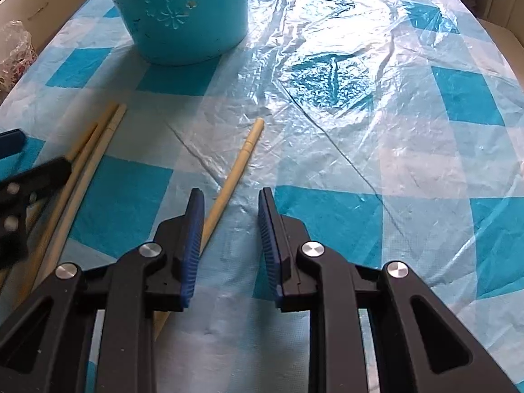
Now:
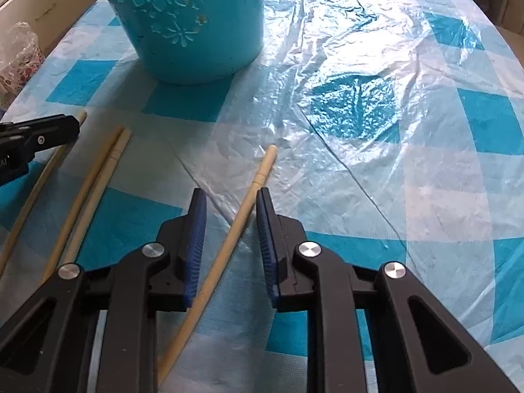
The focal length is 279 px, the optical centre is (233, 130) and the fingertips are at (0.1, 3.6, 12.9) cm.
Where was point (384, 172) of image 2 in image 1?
[359, 135]
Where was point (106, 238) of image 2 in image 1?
[102, 201]
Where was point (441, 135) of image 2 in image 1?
[414, 106]
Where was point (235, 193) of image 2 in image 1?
[222, 155]
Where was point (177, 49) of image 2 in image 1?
[169, 31]
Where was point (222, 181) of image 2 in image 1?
[209, 144]
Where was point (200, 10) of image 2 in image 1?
out of view
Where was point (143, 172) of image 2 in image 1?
[137, 140]
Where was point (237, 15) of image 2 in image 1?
[223, 0]
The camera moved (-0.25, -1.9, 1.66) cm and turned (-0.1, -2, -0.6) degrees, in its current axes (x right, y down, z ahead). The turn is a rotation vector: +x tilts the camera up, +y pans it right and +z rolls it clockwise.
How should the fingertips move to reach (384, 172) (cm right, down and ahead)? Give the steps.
Same point in image 1: (359, 135)
Lens distortion: too large to triangulate
Depth ~ 13.4 cm
Right of the camera ~ 8.2 cm
Down from the camera ~ 2.3 cm
Offset = (right, down, depth) - fingertips = (8.2, 2.3, 13.4) - (0.1, 3.6, 12.9) = (8.1, -1.3, 0.5) cm
Between the fingers? no
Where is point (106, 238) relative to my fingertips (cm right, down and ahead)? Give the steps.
Same point in image 1: (102, 201)
Lens distortion: too large to triangulate
Depth ~ 13.3 cm
Right of the camera ~ -7.0 cm
Down from the camera ~ 5.9 cm
Offset = (right, down, depth) - fingertips = (-7.0, 5.9, 13.3) - (0.1, 3.6, 12.9) = (-7.1, 2.3, 0.4) cm
Between the fingers? no
